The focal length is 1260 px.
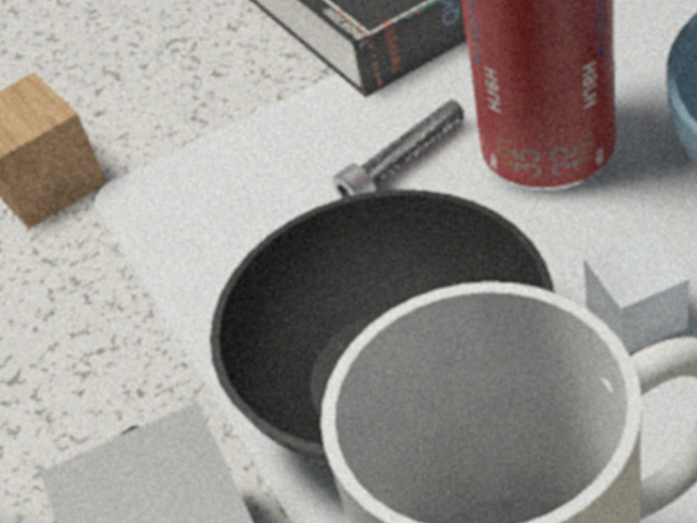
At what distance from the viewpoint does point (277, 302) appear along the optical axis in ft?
1.434

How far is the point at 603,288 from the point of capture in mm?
411

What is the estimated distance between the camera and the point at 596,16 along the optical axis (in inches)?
16.76

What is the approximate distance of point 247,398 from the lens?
0.402 m

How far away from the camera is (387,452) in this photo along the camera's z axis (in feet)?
1.122

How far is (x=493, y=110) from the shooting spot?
458 millimetres

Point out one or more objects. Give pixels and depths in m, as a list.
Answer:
- bolt [398, 151]: 0.492 m
- cube [31, 149]: 0.498 m

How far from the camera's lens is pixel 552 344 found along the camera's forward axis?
322 millimetres
